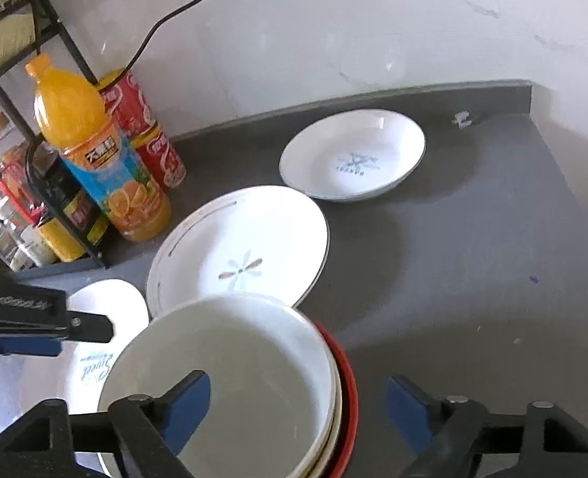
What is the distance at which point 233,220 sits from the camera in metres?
0.432

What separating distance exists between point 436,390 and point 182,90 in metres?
0.476

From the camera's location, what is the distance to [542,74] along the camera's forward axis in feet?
1.301

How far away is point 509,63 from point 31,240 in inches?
27.44

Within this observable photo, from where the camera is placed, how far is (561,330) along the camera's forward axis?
250 millimetres

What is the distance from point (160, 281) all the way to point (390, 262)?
23.3 centimetres

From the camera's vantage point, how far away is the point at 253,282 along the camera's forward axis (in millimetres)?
379

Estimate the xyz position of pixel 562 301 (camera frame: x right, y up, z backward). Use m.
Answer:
(0.218, -0.044, -0.265)

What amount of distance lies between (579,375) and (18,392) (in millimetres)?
608

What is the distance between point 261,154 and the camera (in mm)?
534

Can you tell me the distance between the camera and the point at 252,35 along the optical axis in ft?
1.442

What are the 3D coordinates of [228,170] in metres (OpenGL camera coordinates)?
(-0.089, 0.095, -0.535)

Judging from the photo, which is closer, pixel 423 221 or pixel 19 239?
pixel 423 221

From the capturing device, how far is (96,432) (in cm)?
7.9

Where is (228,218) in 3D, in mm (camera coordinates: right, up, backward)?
(-72, 24, -434)

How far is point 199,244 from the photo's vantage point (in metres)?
0.427

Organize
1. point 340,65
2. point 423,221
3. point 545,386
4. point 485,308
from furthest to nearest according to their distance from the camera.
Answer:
point 340,65, point 423,221, point 485,308, point 545,386

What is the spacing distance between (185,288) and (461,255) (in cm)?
27.4

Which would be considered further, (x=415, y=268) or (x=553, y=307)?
(x=415, y=268)

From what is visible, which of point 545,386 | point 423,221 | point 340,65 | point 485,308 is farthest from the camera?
point 340,65

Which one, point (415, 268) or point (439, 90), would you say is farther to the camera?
point (439, 90)

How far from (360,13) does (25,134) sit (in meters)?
0.406

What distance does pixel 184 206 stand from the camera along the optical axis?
0.512 m
